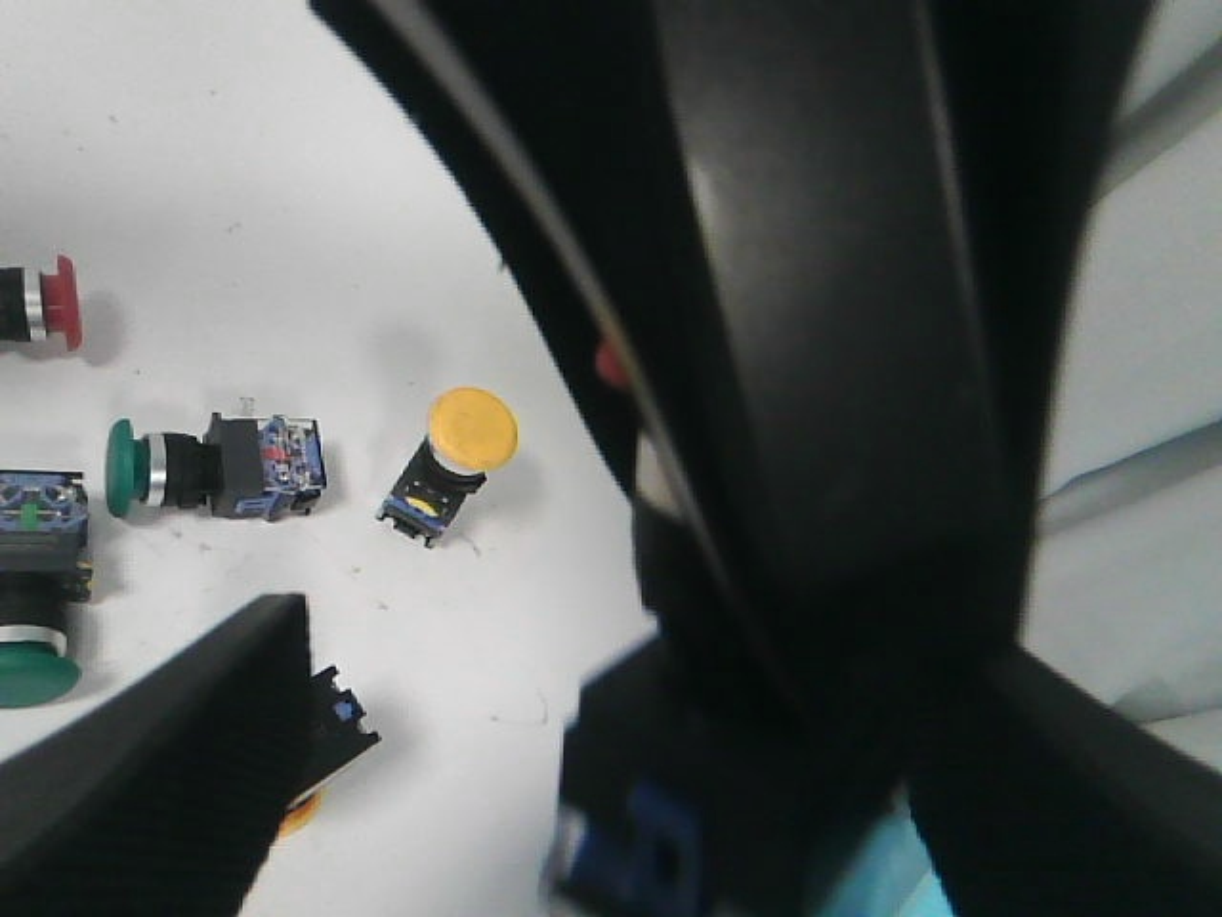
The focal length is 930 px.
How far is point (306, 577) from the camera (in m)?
0.391
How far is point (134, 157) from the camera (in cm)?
45.6
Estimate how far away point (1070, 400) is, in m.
0.450
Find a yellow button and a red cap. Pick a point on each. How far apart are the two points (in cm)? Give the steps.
Yellow button: pixel (472, 425), depth ~ 37.2 cm
Red cap: pixel (62, 306), depth ~ 37.2 cm
Offset across the image ~ 16.8 cm
Depth offset = 37.2 - 37.2 = 0.0 cm
Distance = sqrt(offset across the image**2 + depth offset**2) = sqrt(16.8**2 + 0.0**2) = 16.8 cm
